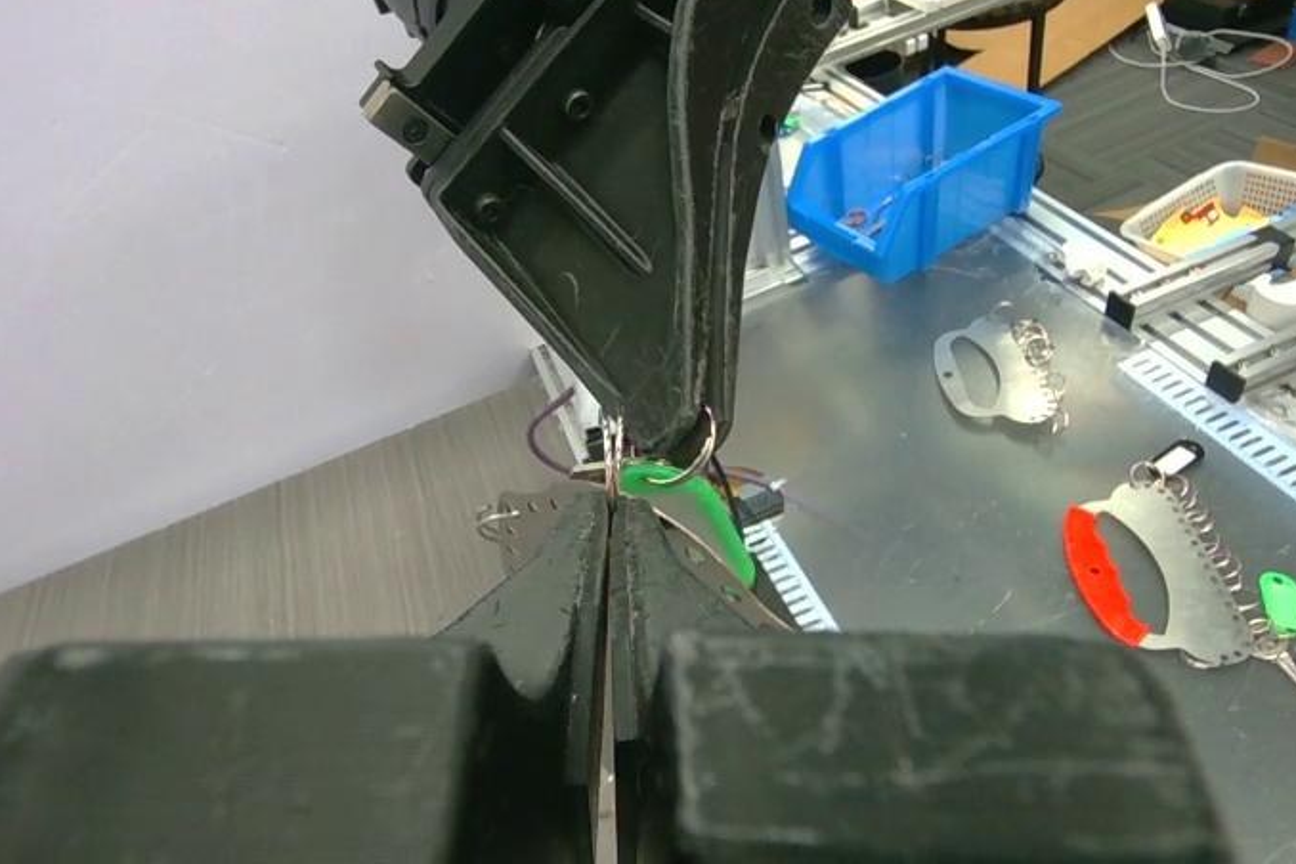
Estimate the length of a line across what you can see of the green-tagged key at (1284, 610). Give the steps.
True size ~ 4.4 cm
Edge pixels: (1276, 571), (1290, 637)
Apparent size = sqrt((1290 - 1276)**2 + (637 - 571)**2) = 67 px
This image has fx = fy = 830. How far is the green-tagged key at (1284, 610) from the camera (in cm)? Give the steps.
Depth = focal length * true size / apparent size = 830 * 4.4 / 67 = 54.5 cm
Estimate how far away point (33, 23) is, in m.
0.603
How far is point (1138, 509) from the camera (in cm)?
60.8
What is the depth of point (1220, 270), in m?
0.738
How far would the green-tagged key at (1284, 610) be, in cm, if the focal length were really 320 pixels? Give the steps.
Depth = focal length * true size / apparent size = 320 * 4.4 / 67 = 21.0 cm
